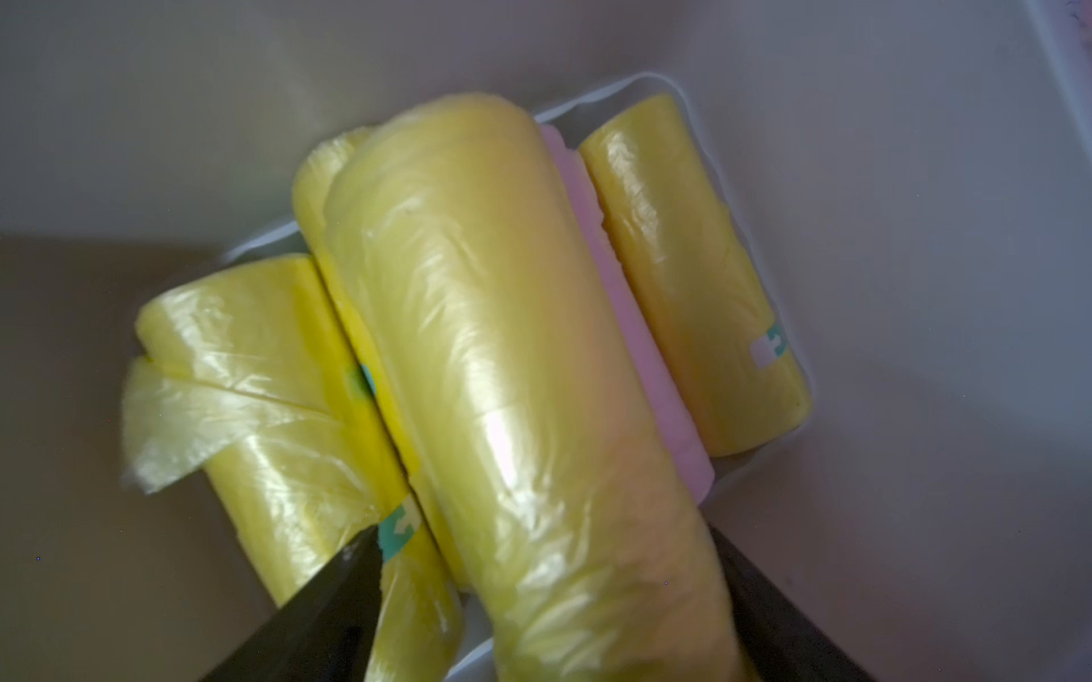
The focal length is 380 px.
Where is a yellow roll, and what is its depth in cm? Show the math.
Position in the image: (722, 342)
Edges: (618, 115), (767, 441)
Size in the image = √((767 - 618)² + (441 - 115)²) = 358 px
Physical size ≈ 12.4 cm
Distance from the camera = focal length × physical size / size in the image = 380 × 12.4 / 358 = 13.2 cm
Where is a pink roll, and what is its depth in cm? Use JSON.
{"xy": [677, 427], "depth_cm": 13.5}
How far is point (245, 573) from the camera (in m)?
0.147
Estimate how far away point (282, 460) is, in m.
0.107
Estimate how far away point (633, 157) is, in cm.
13.8
